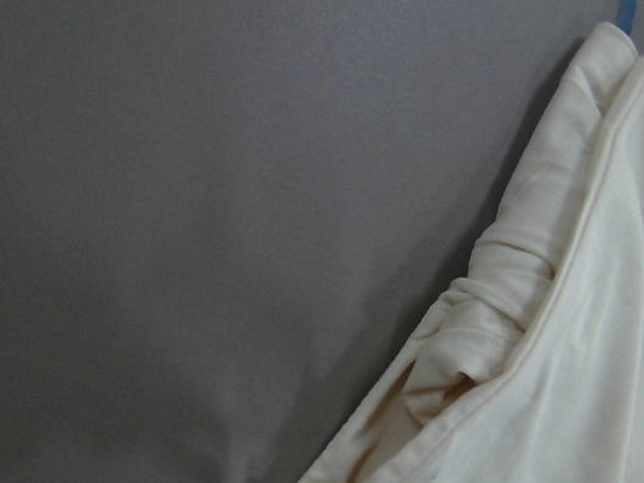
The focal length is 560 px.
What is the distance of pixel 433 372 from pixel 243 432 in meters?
0.06

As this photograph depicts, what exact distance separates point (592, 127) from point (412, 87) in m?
0.07

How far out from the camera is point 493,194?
21.0 centimetres

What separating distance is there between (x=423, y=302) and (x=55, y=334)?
11.6 centimetres

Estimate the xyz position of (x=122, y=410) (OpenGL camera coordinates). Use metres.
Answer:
(-0.055, -0.047, -0.157)

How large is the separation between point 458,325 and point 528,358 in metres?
0.03

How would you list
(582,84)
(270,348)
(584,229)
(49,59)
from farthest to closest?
(582,84) → (584,229) → (270,348) → (49,59)

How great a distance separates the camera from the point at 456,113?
0.20 metres

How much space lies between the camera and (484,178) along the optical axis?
20.8 centimetres

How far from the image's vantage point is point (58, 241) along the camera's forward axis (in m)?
0.15

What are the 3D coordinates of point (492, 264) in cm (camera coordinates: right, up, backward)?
(5.8, -0.8, -19.1)

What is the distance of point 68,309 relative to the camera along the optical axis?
152 mm

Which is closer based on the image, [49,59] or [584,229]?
[49,59]

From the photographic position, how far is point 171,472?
0.527 feet

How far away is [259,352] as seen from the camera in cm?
17.3

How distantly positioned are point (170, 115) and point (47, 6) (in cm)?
4.0

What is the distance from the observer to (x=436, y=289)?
19.9cm

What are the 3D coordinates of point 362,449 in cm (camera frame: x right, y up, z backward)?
(1.3, -6.7, -18.0)

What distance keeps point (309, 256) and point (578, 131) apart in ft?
0.38

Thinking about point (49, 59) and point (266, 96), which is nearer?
point (49, 59)

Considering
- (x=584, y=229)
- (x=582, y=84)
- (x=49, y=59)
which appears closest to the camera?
(x=49, y=59)

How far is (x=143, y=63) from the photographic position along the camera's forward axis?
0.16 meters

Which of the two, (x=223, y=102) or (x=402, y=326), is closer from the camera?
(x=223, y=102)
